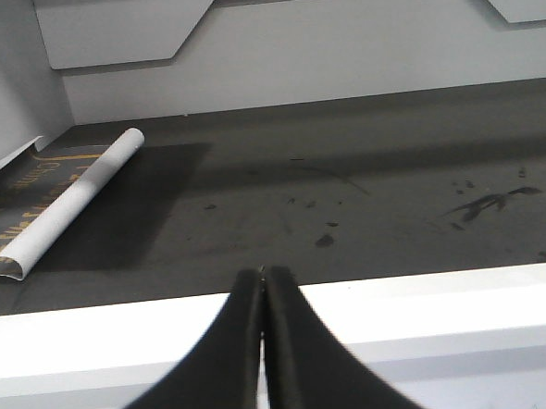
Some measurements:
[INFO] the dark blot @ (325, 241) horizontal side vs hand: right
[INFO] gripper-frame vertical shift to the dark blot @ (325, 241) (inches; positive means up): -6.1
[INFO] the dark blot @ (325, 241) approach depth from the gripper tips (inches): 12.3
